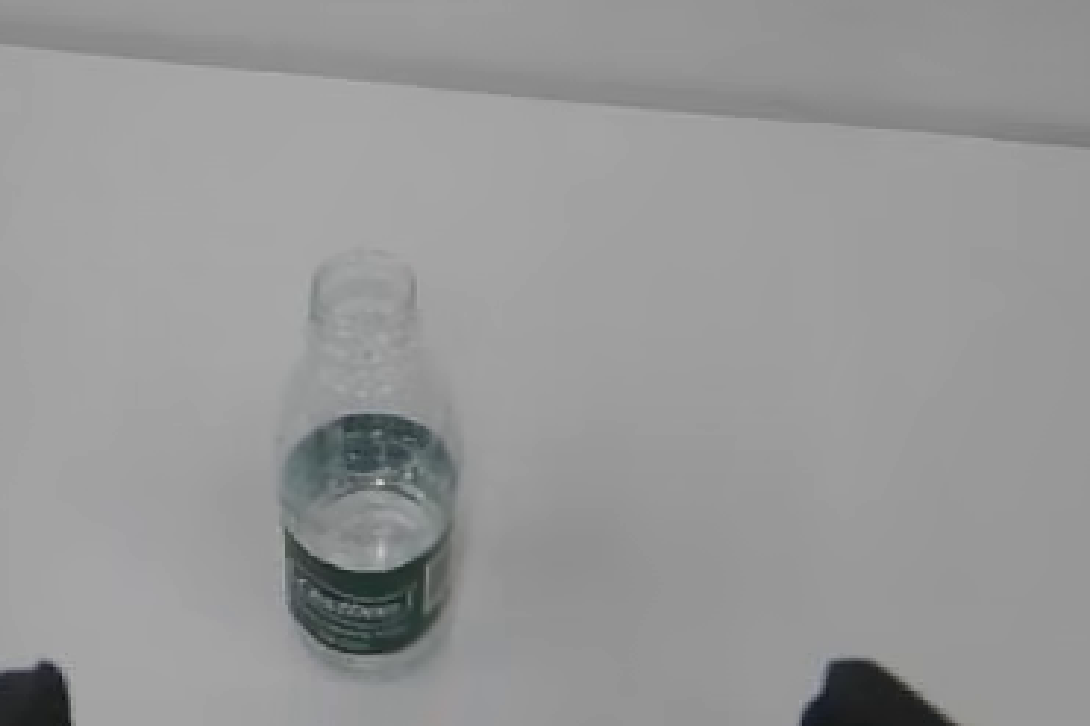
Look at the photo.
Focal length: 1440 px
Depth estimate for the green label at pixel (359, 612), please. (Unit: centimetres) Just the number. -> 46.2
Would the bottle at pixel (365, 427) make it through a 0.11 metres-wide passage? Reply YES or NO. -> YES
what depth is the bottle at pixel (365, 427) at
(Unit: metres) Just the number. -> 0.417
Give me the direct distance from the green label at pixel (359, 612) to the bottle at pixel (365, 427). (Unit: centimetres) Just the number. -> 7.5
